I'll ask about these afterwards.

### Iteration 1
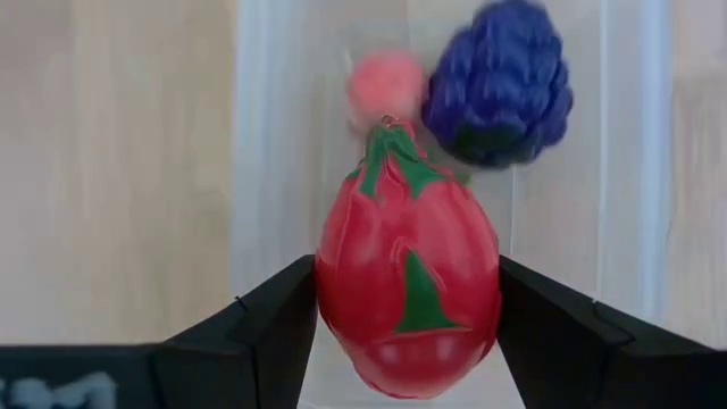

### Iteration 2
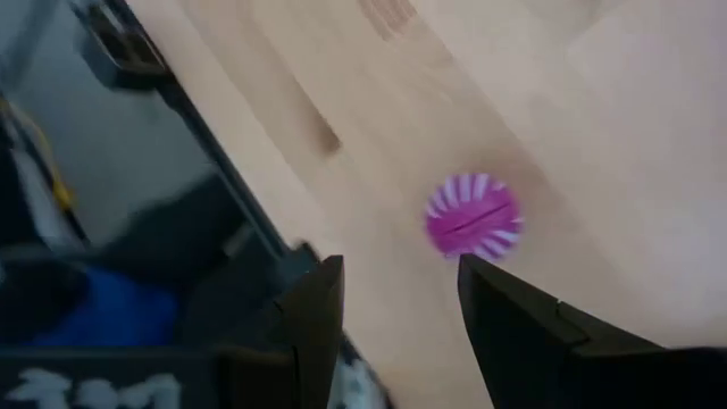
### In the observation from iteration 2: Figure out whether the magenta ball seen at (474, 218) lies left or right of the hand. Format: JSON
{"answer": "right"}

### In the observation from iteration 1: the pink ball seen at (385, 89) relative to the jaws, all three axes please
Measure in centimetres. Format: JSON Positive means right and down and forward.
{"right_cm": 0, "down_cm": -5, "forward_cm": 4}

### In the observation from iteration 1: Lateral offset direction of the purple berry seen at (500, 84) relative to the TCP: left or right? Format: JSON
{"answer": "right"}

